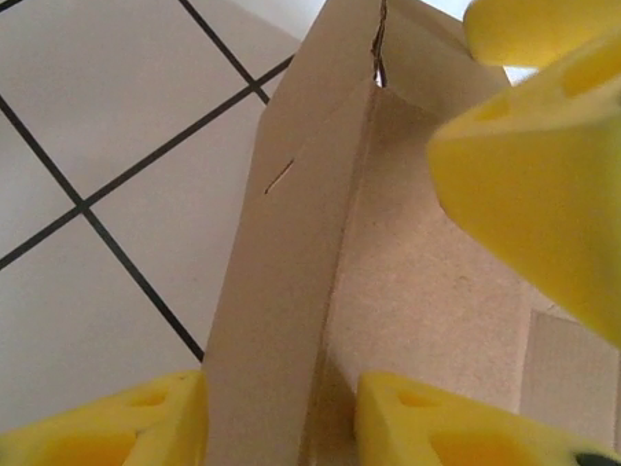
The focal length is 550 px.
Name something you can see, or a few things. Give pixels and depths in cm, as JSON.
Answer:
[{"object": "upright cardboard wall", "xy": [296, 279], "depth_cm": 12.0}]

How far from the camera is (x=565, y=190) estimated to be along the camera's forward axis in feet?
0.21

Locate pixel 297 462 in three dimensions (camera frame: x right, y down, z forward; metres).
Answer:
(-0.002, 0.037, 0.089)

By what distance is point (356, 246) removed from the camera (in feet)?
0.33

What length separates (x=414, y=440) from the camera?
2.76 inches

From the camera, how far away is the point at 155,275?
0.23m

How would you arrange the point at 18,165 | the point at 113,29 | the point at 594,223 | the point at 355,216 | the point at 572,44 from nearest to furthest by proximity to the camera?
the point at 594,223, the point at 355,216, the point at 572,44, the point at 18,165, the point at 113,29

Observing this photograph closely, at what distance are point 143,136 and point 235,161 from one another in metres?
0.04

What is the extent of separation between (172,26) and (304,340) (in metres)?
0.21

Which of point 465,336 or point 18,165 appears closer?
point 465,336

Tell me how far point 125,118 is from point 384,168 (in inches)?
6.88

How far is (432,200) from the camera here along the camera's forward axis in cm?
10.7

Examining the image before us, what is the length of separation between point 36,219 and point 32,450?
0.18 metres

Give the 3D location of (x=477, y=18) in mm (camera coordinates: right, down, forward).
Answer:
(42, -55, 138)

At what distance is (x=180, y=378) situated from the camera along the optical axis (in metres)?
0.09

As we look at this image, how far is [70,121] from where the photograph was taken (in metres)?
0.24

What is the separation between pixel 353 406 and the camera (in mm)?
96

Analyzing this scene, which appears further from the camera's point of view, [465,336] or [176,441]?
[465,336]
